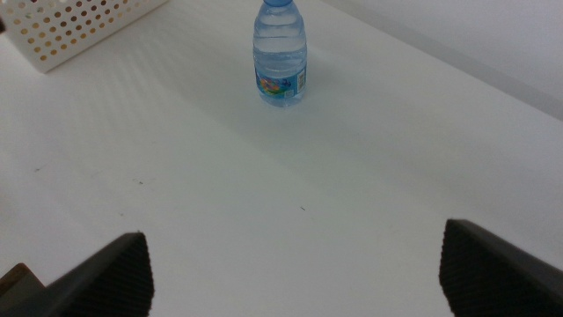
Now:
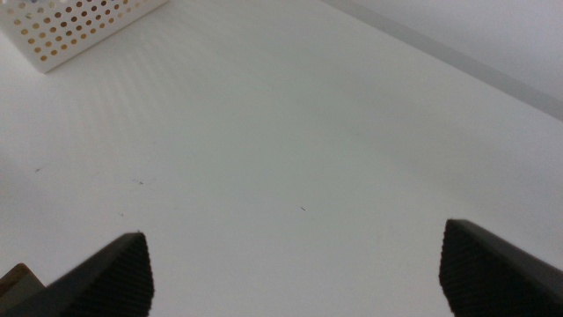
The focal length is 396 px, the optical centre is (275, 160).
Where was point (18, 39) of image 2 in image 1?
[17, 38]
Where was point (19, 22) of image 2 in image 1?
[19, 22]
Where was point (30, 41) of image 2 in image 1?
[29, 41]
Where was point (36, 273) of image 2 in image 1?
[36, 273]
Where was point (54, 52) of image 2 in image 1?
[53, 52]
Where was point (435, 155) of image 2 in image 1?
[435, 155]
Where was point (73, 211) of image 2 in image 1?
[72, 211]
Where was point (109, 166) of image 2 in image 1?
[109, 166]
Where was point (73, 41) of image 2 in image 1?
[73, 41]
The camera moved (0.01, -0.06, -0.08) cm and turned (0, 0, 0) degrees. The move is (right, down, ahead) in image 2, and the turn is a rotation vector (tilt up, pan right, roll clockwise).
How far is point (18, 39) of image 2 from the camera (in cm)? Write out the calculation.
Same point in image 1: (17, 38)
Lens distortion: small
Corrected for the turn = (17, 38) rotated by (0, 0, 0) degrees = (17, 38)
Parallax in x = 17 - 18 = -1 px, too small to triangulate
Depth ≈ 51.9 cm
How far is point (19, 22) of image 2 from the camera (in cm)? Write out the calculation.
Same point in image 1: (19, 22)
Lens distortion: small
Corrected for the turn = (19, 22) rotated by (0, 0, 0) degrees = (19, 22)
Parallax in x = 19 - 19 = 0 px, too small to triangulate
Depth ≈ 51.0 cm
